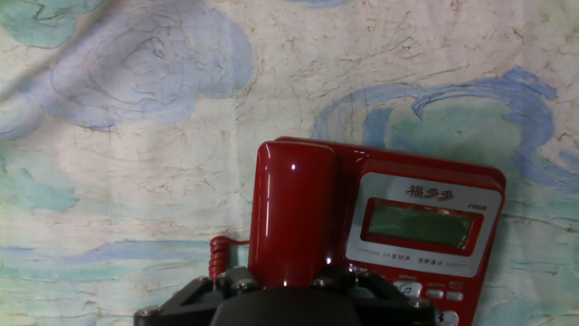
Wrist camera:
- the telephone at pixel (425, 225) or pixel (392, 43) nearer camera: the telephone at pixel (425, 225)
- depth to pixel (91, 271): 337 mm
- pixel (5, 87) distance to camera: 326 mm
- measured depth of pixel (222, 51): 322 mm
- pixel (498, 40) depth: 317 mm
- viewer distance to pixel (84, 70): 309 mm
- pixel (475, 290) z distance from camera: 286 mm
